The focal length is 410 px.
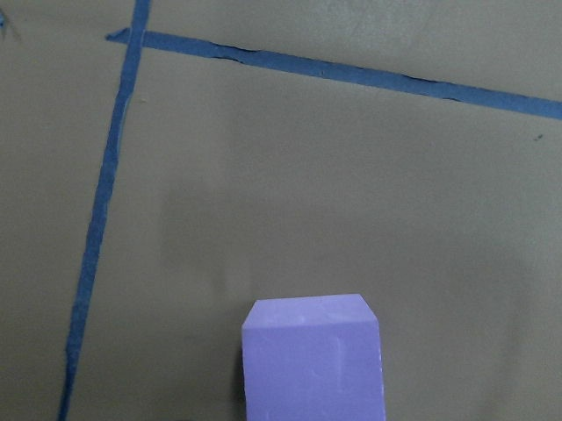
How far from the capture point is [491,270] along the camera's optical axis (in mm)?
235

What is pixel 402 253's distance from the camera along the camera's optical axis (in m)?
0.237

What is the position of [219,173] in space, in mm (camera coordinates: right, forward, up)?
(-38, 243, 22)

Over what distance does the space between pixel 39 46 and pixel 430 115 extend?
24.0 cm

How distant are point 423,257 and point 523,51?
0.436 ft

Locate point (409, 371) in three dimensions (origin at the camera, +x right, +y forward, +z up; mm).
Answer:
(74, 237, -95)

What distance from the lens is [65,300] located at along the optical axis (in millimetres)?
247

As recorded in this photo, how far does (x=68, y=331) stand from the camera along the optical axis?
0.809 ft

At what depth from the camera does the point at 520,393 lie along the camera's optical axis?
234 mm

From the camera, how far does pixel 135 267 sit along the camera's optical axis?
9.64 inches

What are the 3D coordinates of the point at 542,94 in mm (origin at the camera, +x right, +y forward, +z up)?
(150, 234, 67)

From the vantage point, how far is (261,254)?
0.241 meters

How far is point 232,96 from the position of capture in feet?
0.796

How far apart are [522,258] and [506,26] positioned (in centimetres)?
13.5

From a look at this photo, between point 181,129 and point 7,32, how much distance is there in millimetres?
126

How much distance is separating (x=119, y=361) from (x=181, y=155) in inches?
5.11

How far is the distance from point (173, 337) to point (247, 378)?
85 mm

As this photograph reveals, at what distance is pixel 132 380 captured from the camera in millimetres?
244
